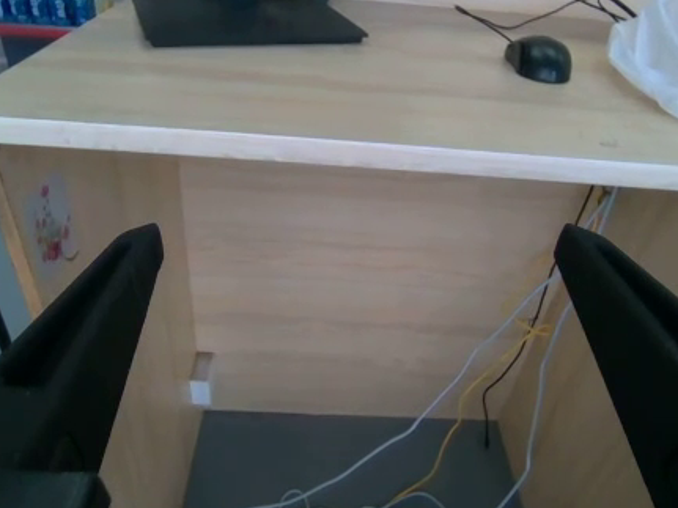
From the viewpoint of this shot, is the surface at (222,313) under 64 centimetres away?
no
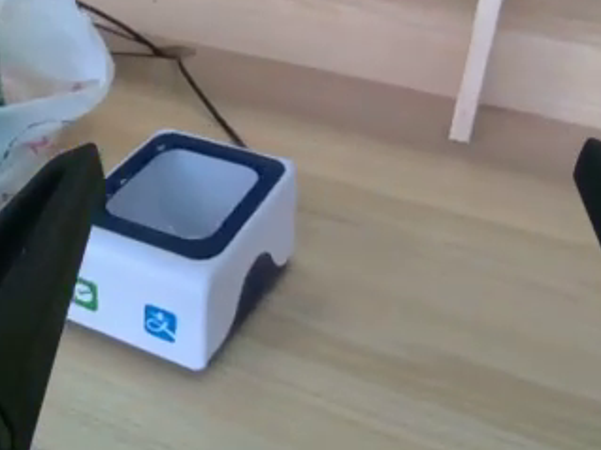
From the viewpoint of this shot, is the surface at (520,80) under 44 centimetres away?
no
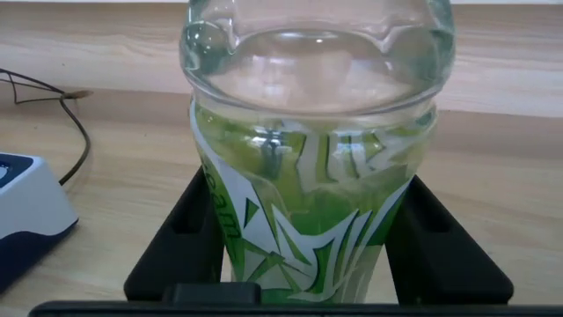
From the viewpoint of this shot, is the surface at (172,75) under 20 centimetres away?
no
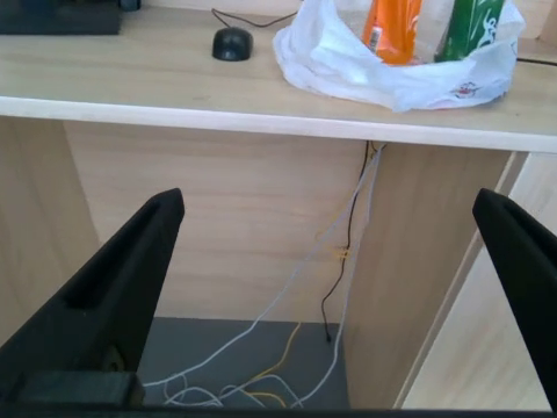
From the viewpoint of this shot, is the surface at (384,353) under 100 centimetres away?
yes
